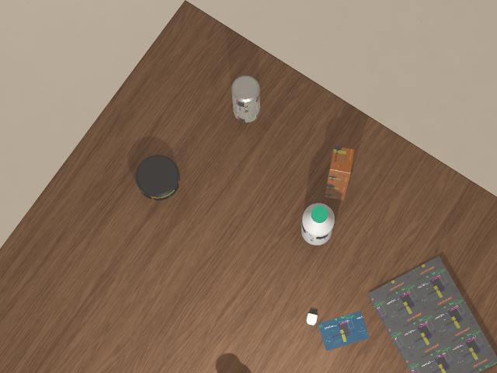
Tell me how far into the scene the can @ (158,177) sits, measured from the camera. About 2.37 m.
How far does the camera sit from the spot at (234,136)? About 2.42 m.
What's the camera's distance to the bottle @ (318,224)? About 2.25 m.
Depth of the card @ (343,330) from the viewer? About 2.32 m.
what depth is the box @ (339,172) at About 2.20 m.
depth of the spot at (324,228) About 2.26 m.
